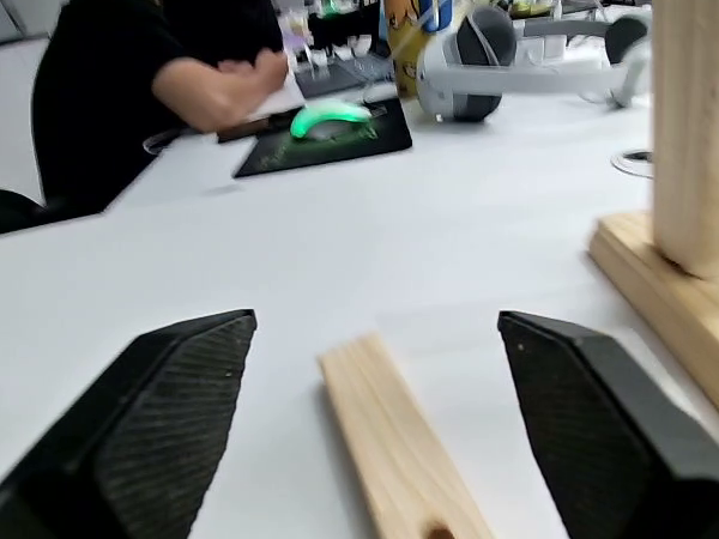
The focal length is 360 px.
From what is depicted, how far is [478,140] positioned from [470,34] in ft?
0.435

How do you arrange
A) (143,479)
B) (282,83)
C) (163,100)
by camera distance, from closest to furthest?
(143,479), (163,100), (282,83)

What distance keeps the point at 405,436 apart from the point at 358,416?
23 mm

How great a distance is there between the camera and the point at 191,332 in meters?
0.072

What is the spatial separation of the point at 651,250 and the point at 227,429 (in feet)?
0.789

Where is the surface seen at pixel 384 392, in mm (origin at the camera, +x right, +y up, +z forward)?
(12, -58, 166)

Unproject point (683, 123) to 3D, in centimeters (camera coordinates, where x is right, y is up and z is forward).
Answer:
(14.7, 6.6, 16.4)

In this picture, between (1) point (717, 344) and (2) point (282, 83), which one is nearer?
(1) point (717, 344)

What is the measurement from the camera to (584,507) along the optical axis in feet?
0.190

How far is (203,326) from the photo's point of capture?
76 mm

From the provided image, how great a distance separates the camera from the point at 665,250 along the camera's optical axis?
19.8cm

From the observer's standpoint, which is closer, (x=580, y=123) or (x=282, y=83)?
(x=580, y=123)

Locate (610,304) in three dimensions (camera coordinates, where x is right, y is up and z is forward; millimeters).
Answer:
(148, -21, 208)

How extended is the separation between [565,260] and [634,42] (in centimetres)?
40.2

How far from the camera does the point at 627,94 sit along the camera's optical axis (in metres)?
0.427

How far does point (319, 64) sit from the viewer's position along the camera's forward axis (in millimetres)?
1066

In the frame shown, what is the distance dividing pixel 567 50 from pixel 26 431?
0.768 meters

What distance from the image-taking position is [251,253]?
32.7cm

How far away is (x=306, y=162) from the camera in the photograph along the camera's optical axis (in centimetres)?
50.0

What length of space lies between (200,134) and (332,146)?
1.068 ft

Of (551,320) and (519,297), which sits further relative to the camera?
(519,297)

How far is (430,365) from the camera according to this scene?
0.644 feet

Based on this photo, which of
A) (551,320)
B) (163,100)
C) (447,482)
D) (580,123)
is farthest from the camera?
(163,100)
